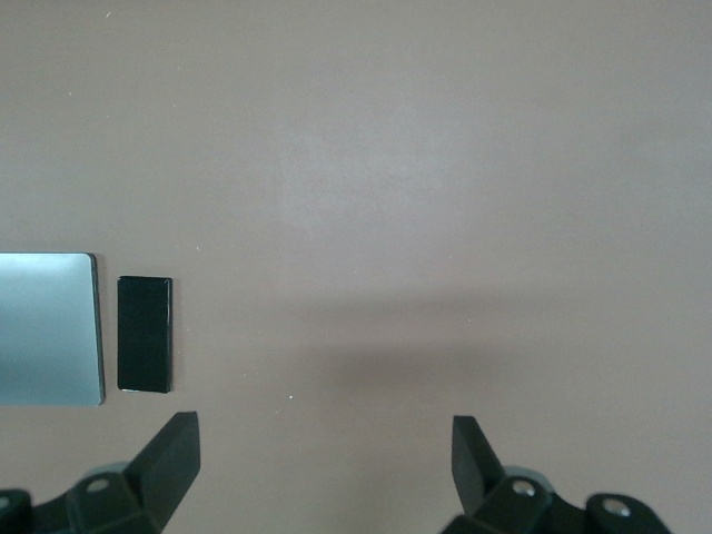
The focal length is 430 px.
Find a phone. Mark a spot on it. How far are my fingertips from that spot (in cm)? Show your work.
Where the fingertips would meet: at (330, 425), depth ≈ 16.4 cm
Phone: at (146, 335), depth ≈ 57.6 cm
Ahead = object depth − fingertip depth = 57.6 − 16.4 = 41.2 cm
Right of the fingertips ≈ -27.5 cm
Down from the fingertips ≈ 3.0 cm
Total distance = √(ahead² + right² + down²) = √(41.2² + (-27.5)² + 3.0²) = 49.6 cm
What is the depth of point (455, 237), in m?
0.549
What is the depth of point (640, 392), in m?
0.554
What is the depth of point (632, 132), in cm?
52.5
